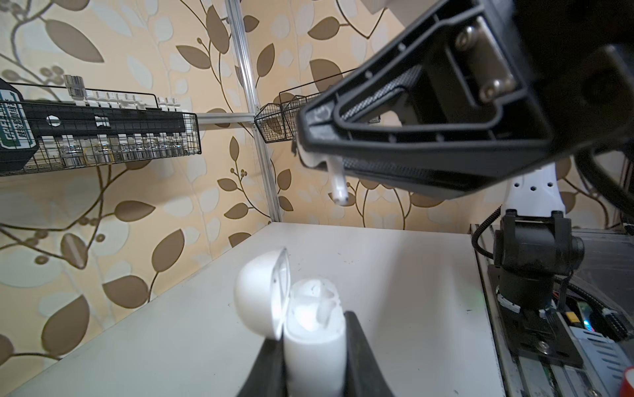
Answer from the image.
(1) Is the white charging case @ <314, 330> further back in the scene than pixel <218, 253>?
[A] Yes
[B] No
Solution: [B] No
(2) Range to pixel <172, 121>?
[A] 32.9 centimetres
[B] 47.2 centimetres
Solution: [B] 47.2 centimetres
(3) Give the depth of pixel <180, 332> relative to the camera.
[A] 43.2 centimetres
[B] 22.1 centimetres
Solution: [A] 43.2 centimetres
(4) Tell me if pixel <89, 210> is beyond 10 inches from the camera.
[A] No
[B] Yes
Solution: [B] Yes
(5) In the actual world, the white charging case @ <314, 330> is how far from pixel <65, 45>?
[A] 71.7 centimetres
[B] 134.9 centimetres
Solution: [A] 71.7 centimetres
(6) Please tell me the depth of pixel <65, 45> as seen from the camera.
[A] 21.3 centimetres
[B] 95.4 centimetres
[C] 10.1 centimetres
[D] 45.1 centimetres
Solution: [D] 45.1 centimetres
